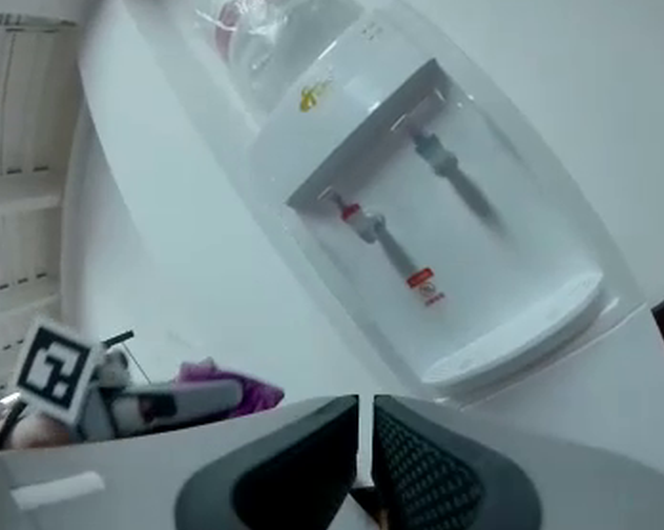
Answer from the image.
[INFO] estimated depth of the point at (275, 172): 13 inches
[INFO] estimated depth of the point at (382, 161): 12 inches
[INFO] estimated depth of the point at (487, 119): 9 inches
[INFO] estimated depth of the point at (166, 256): 37 inches
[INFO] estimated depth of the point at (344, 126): 11 inches
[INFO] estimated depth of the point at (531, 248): 10 inches
